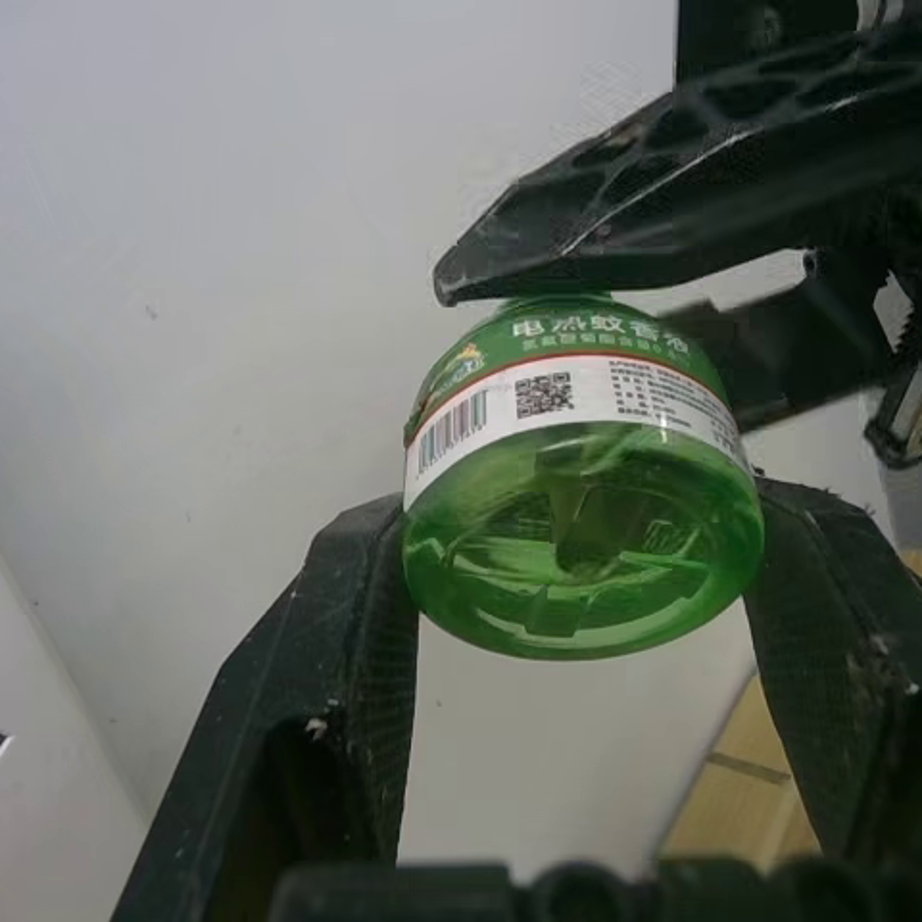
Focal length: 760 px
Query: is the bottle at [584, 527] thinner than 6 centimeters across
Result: Yes
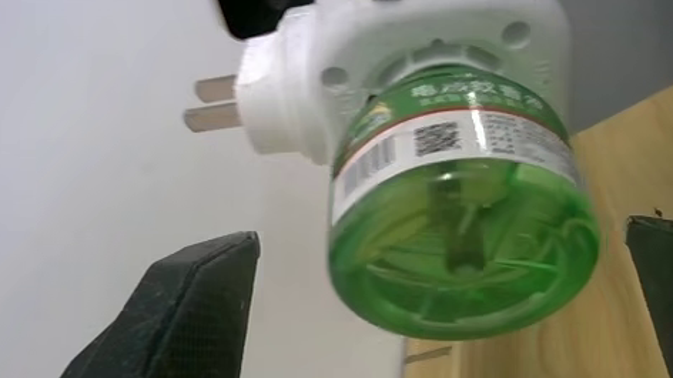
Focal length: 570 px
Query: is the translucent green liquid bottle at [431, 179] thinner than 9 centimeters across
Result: Yes
